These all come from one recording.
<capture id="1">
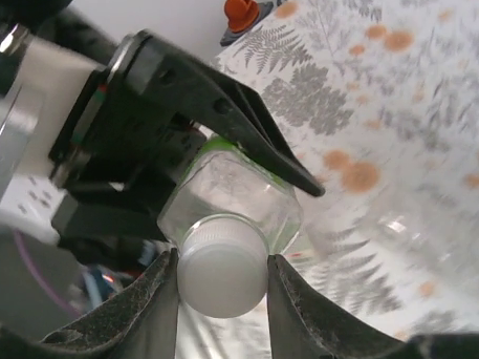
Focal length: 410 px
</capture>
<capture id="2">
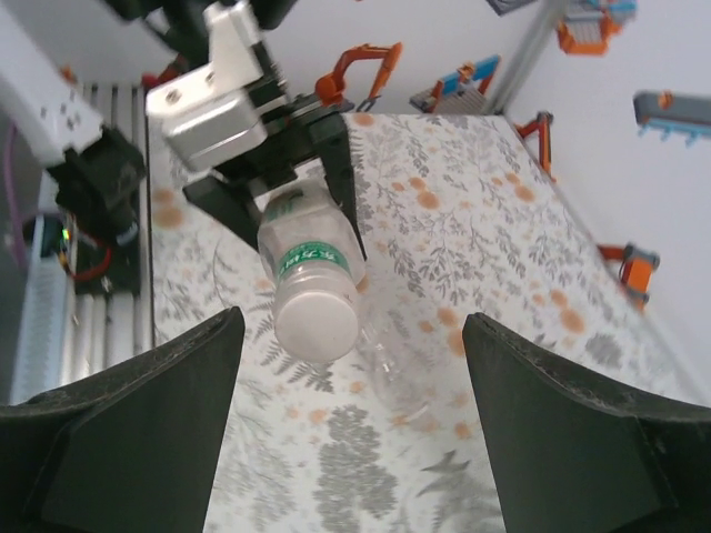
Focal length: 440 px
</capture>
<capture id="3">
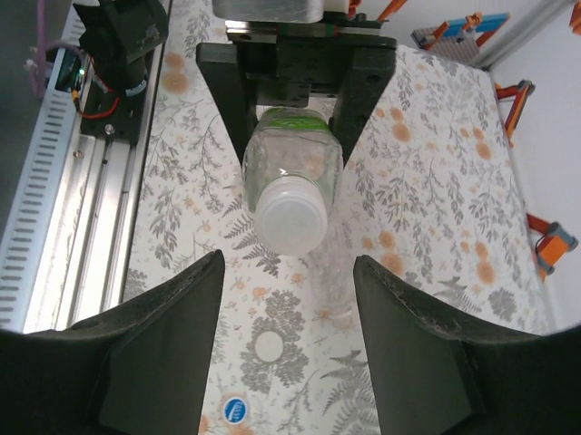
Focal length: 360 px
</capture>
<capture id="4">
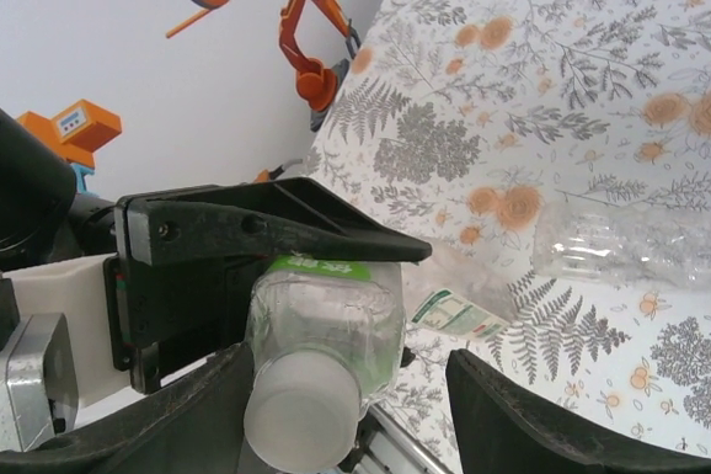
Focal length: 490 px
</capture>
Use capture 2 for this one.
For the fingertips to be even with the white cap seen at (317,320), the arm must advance 2.3 cm.
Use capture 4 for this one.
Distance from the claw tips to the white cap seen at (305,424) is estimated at 2.6 cm.
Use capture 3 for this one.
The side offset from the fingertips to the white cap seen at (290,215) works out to 0.1 cm right.
